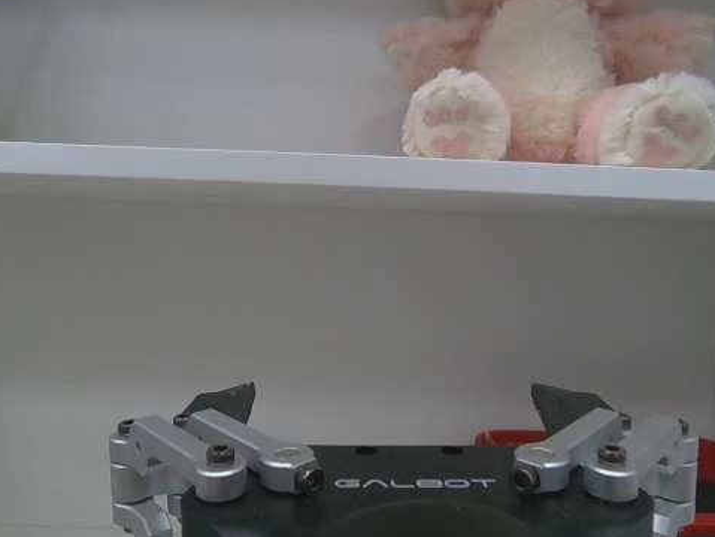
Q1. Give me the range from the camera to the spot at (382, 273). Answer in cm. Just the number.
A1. 56.6

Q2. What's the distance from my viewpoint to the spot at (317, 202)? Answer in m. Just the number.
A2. 0.462

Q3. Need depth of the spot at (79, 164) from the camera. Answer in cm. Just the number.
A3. 32.5

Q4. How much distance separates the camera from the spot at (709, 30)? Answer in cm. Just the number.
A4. 42.1

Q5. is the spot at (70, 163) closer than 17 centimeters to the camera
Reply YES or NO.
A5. NO

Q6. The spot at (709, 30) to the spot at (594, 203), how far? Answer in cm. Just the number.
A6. 17.5

